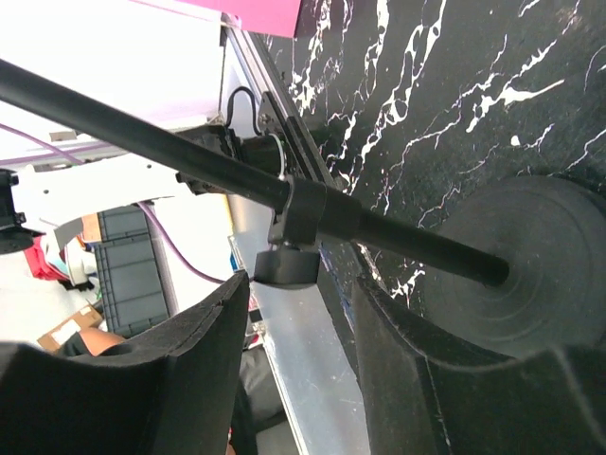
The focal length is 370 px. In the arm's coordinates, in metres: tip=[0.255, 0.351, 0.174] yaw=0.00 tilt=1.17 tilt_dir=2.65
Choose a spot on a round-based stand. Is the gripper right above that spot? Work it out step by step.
Round-based stand: pixel (542, 223)
Going straight down, the gripper lands at: (411, 252)
Offset right in the picture ≈ 0.015 m
Offset up in the picture ≈ 0.009 m
Picture right, in the arm's axes = (cos(yaw), sin(yaw)) = (cos(0.00), sin(0.00)) = (1.000, 0.000)
Picture up, in the arm's axes = (-sin(yaw), cos(yaw)) = (0.000, 1.000)
Move = offset right × picture right + offset up × picture up = 0.015 × (1.000, 0.000) + 0.009 × (0.000, 1.000) = (0.015, 0.009) m
New position = tip + move = (0.255, 0.351) + (0.015, 0.009) = (0.270, 0.360) m
Length of the move = √(0.015² + 0.009²) = 0.017 m
Lined up (within 0.02 m)? 0.017 < 0.02, so yes
